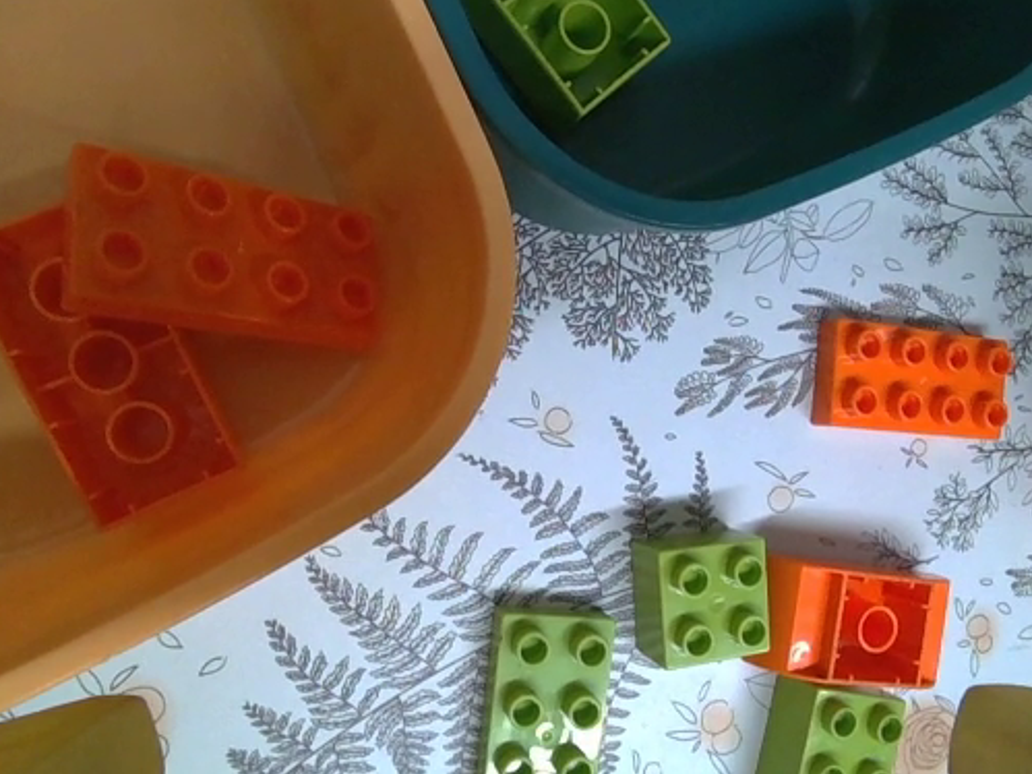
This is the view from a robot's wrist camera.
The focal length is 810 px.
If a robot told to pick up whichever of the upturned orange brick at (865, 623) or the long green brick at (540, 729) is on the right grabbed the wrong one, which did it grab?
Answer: The long green brick.
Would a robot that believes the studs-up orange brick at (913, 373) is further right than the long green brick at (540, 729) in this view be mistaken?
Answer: No.
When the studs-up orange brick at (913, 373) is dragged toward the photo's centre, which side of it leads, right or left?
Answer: Left.
